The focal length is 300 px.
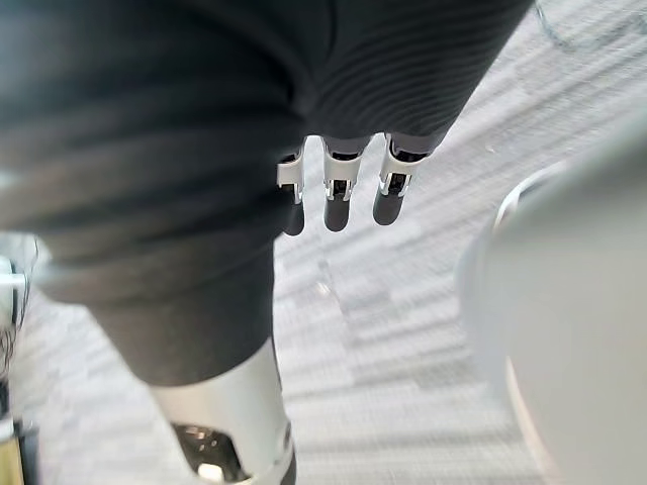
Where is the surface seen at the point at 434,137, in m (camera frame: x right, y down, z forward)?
(0.041, -0.041, 0.106)

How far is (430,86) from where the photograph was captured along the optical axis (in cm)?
7.1

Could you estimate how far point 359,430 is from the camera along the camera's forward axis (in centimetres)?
65.9

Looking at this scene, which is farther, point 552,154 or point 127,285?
point 552,154

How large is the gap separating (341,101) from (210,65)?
37mm

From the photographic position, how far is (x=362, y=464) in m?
0.650

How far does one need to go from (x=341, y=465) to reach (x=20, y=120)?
806 millimetres

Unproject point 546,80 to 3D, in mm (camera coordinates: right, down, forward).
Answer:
(361, -277, 477)

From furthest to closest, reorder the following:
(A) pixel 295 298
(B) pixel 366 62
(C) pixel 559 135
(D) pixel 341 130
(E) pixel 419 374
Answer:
(A) pixel 295 298
(E) pixel 419 374
(C) pixel 559 135
(D) pixel 341 130
(B) pixel 366 62

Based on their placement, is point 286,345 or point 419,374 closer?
point 419,374

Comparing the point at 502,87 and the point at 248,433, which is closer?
the point at 248,433

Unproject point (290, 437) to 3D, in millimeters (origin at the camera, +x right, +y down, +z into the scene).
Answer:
(-7, 51, 87)

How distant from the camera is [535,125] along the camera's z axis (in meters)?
0.487

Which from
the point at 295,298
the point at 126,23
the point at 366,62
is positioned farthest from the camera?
the point at 295,298

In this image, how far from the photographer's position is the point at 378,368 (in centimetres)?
64.2

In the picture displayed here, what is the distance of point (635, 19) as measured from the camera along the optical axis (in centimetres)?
41.2

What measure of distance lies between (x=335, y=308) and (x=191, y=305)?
66.6cm

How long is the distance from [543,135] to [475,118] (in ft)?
0.366

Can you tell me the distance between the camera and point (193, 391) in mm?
63

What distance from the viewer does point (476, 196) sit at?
0.537 meters

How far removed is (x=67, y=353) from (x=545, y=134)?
1966 millimetres

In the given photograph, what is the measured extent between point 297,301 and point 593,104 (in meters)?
0.653

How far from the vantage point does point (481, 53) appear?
64 millimetres
